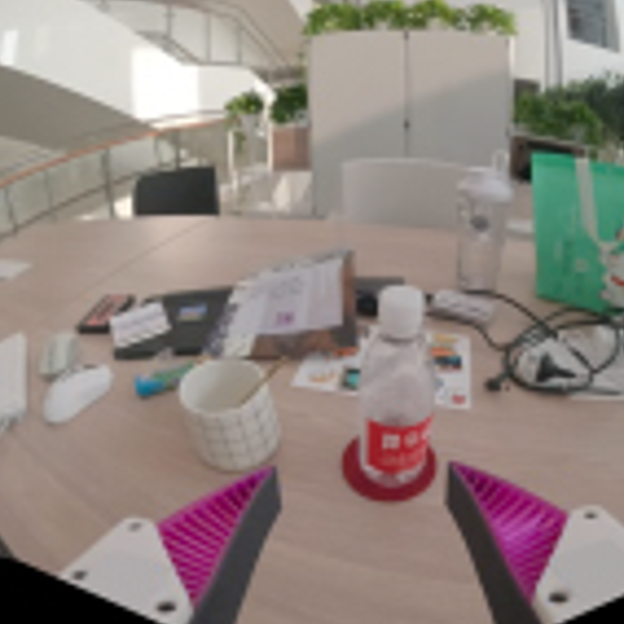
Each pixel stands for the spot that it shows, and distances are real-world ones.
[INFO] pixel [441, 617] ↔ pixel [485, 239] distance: 50.2 cm.
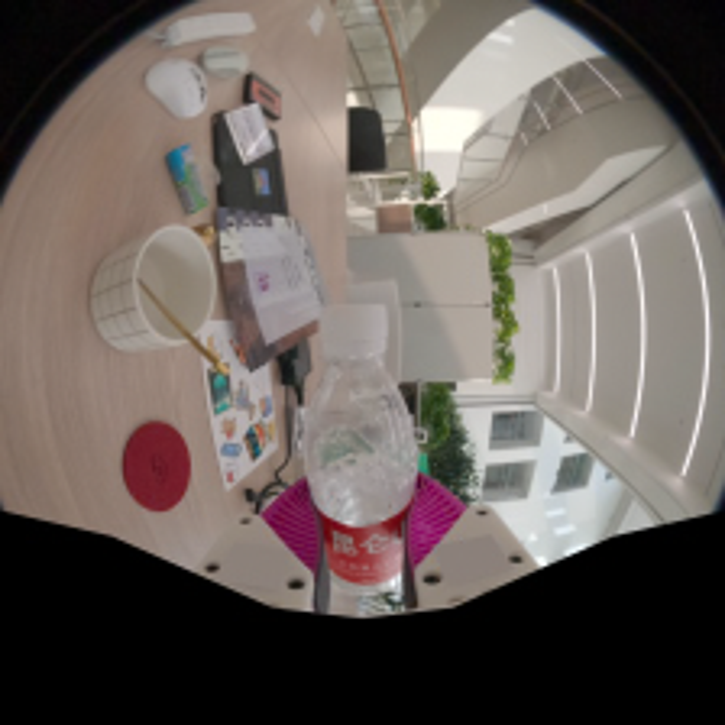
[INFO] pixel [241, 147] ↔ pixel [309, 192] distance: 30.3 cm.
